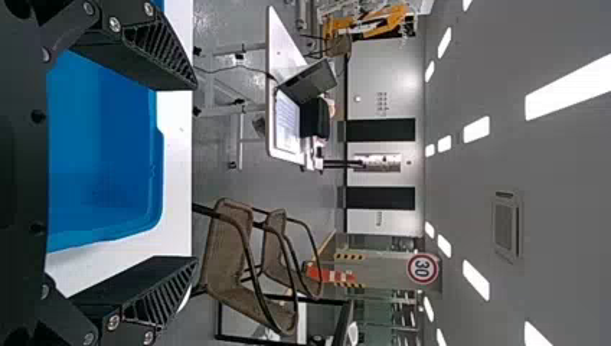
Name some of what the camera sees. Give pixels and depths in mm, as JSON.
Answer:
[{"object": "round red-rimmed sign", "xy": [422, 268], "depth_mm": 4649}]

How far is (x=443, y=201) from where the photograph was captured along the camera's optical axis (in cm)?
732.0

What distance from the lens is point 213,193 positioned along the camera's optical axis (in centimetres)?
220.0

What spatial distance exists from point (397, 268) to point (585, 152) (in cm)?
586.1

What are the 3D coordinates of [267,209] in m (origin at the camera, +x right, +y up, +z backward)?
(-0.454, -0.402, -3.299)

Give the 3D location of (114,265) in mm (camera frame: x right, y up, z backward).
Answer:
(-264, -127, -418)

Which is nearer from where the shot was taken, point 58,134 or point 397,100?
point 58,134

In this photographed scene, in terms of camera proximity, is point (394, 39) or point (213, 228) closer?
point (213, 228)

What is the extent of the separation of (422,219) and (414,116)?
3.104 meters

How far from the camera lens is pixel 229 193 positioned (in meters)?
2.437

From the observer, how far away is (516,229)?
11.842 ft

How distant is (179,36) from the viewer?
21.97 inches

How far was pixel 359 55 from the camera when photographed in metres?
8.630

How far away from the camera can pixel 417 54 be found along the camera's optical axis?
27.518ft

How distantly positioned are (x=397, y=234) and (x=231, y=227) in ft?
28.832

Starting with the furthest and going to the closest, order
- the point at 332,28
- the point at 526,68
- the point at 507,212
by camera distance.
the point at 332,28 → the point at 507,212 → the point at 526,68

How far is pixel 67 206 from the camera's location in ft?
1.146

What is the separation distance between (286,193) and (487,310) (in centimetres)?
345.1
